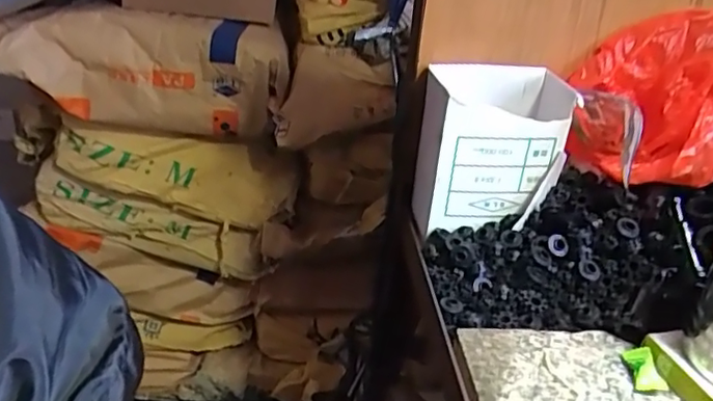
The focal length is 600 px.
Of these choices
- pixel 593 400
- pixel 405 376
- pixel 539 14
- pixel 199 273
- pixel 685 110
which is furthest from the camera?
pixel 199 273

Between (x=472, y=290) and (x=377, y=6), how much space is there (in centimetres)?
62.6

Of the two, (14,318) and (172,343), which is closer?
(14,318)

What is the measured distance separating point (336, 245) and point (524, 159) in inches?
25.83

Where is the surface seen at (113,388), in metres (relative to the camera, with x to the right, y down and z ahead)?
(-0.111, 0.085, 0.268)

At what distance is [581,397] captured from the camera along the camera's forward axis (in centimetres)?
40.7

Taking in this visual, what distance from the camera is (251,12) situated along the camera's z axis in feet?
3.768

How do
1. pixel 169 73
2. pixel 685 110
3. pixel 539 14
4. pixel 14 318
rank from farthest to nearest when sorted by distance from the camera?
pixel 169 73 → pixel 539 14 → pixel 685 110 → pixel 14 318

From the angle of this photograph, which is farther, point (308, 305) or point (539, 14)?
point (308, 305)

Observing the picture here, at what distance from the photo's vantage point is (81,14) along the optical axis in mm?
971

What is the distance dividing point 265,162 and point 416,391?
560 millimetres

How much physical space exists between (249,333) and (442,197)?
0.895 meters

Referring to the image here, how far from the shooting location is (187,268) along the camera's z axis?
1257 mm

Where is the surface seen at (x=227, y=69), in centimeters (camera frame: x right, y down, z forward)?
(-21.7, -22.1, 99.0)

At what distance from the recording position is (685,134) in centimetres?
54.8

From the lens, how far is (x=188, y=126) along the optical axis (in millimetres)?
1039

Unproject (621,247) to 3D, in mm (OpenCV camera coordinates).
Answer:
(219, 39, 512)

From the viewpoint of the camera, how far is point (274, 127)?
1.012m

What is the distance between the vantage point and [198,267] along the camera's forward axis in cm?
120.9

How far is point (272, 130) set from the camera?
3.386ft

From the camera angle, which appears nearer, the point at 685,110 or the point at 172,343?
the point at 685,110

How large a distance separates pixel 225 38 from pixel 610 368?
786 mm

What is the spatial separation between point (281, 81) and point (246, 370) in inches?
26.92
